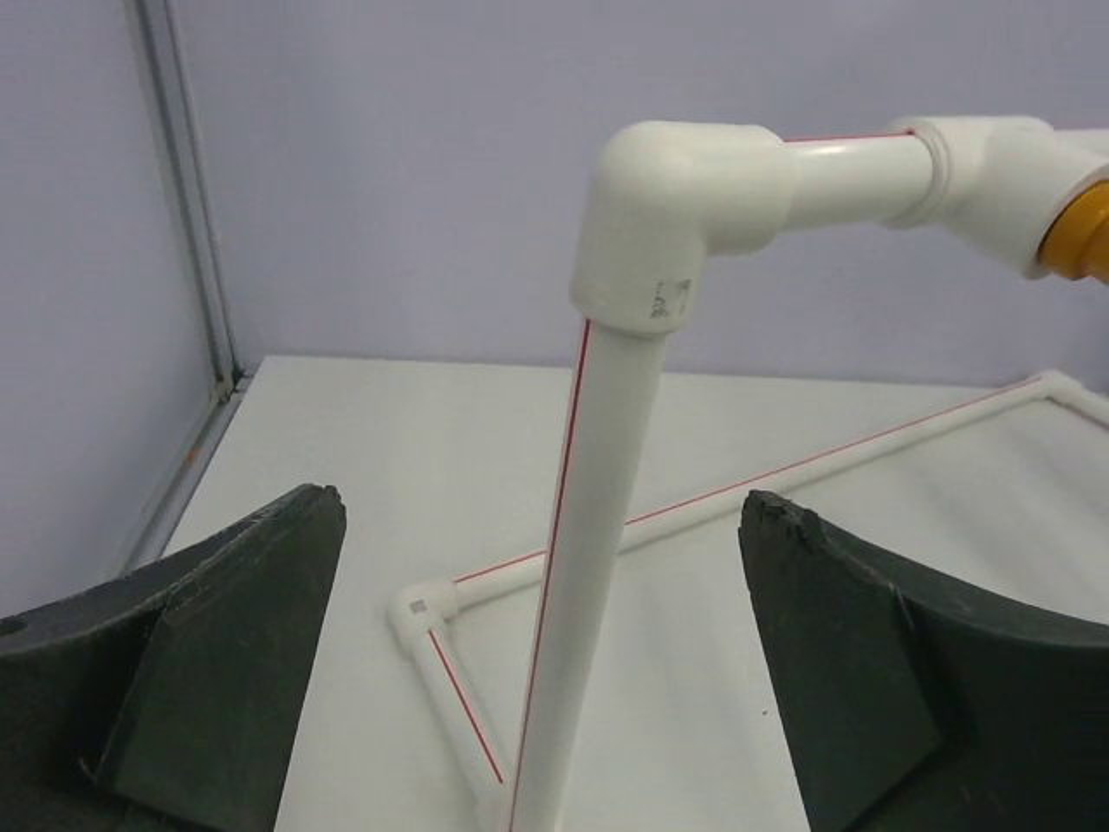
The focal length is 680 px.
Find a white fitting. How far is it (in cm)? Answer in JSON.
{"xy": [683, 195], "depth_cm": 15.7}
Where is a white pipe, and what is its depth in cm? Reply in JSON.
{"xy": [517, 572], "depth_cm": 53.3}
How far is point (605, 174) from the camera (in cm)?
16.1
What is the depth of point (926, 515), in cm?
65.9
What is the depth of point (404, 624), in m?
0.478
